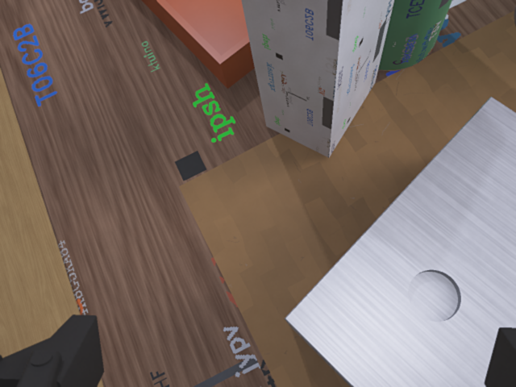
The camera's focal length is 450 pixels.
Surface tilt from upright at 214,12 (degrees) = 90 degrees
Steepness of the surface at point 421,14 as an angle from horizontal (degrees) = 90 degrees
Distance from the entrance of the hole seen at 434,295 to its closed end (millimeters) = 5 mm
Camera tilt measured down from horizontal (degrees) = 69 degrees
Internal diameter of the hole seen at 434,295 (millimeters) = 22 mm
